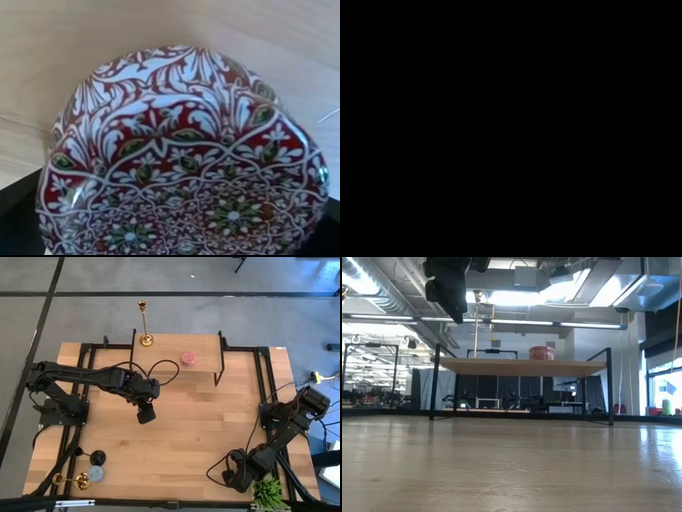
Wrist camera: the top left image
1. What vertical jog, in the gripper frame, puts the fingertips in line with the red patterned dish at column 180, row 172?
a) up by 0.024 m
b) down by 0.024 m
a
